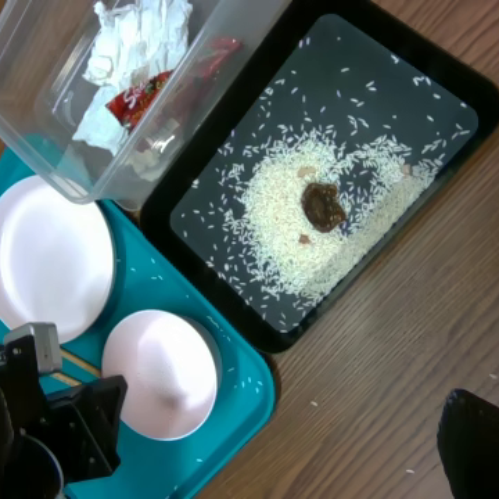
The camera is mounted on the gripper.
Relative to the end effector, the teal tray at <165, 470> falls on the left.
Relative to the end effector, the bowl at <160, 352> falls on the left.
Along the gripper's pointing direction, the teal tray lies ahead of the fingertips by 257 mm.
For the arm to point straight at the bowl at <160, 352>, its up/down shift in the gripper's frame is 215 mm down.
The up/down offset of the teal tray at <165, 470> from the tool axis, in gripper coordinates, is 335 mm down.
